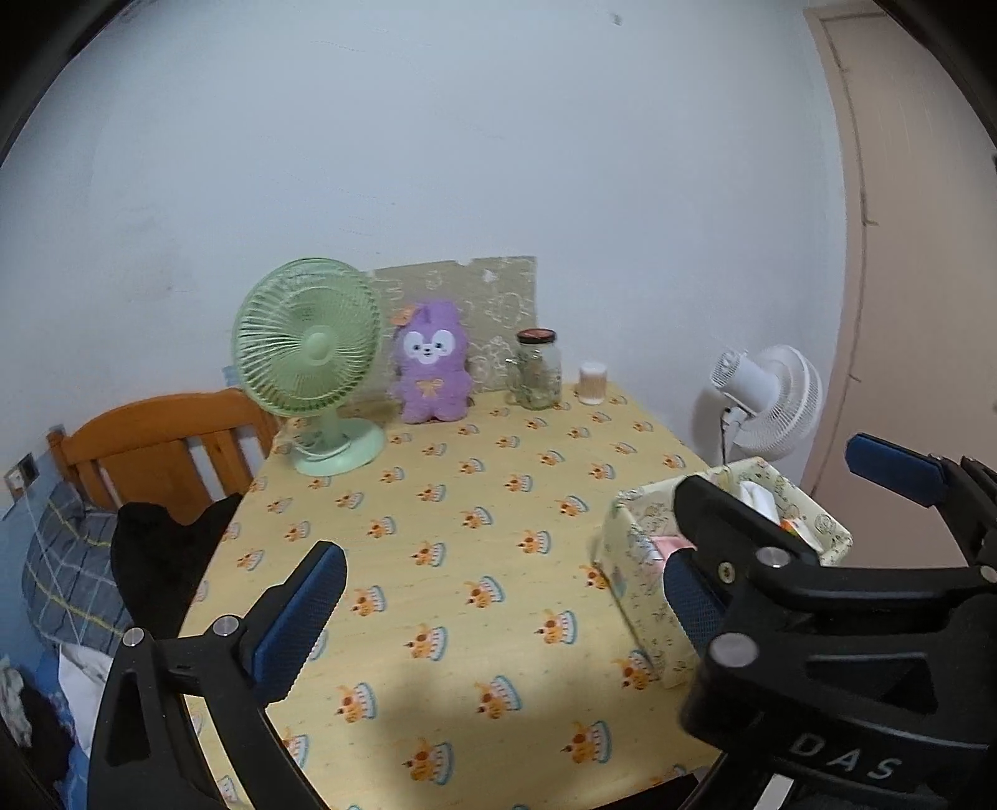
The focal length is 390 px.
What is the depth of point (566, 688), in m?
0.26
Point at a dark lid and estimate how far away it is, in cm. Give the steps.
Position in the image: (534, 336)
Opposite edges: (516, 336), (556, 336)
Size in pixels = 556 − 516 = 40 px
Actual size ≈ 7.0 cm
Depth = focal length × actual size / size in pixels = 390 × 7.0 / 40 = 68.2 cm
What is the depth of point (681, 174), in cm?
64.2
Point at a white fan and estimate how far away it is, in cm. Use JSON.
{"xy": [773, 389], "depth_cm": 71.1}
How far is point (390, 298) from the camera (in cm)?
68.5
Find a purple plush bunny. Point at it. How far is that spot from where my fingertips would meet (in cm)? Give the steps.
Where the fingertips would meet: at (502, 535), depth ≈ 13.1 cm
Purple plush bunny: at (430, 347), depth ≈ 66.1 cm
Forward = object depth − fingertip depth = 66.1 − 13.1 = 53.0 cm
Right of the fingertips ≈ -12.7 cm
Down from the fingertips ≈ -19.1 cm
Straight-line distance = √(forward² + right² + down²) = √(53.0² + (-12.7)² + (-19.1)²) = 57.8 cm
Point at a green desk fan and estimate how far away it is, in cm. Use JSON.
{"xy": [306, 333], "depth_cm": 42.0}
